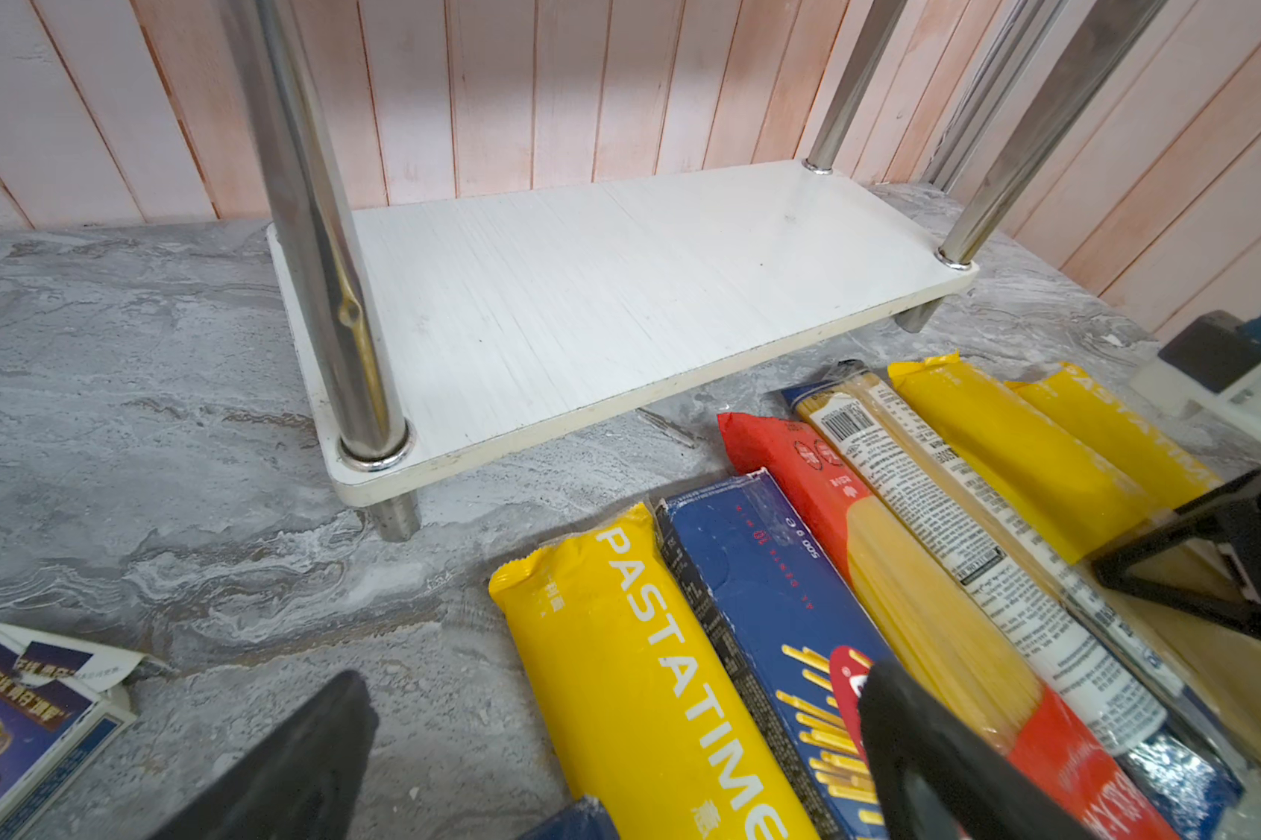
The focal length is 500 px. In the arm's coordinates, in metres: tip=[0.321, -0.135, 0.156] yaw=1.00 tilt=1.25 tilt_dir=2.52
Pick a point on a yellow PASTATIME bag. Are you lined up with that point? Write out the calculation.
Yellow PASTATIME bag: at (661, 748)
Going straight down, the gripper lands at: (558, 822)
Gap right in the picture ≈ 0.036 m
Gap up in the picture ≈ 0.018 m
Picture right, in the arm's axes = (cos(yaw), sin(yaw)) = (cos(1.00), sin(1.00)) = (0.540, 0.841)
Picture up, in the arm's axes = (-sin(yaw), cos(yaw)) = (-0.841, 0.540)
Move = gap right × picture right + gap up × picture up = 0.036 × (0.540, 0.841) + 0.018 × (-0.841, 0.540) = (0.004, 0.040) m
Goal = tip + move = (0.321, -0.135) + (0.004, 0.040) = (0.325, -0.095) m
Length of the move = √(0.004² + 0.040²) = 0.040 m
Lined up (within 0.02 m)? 0.040 ≥ 0.02, so no
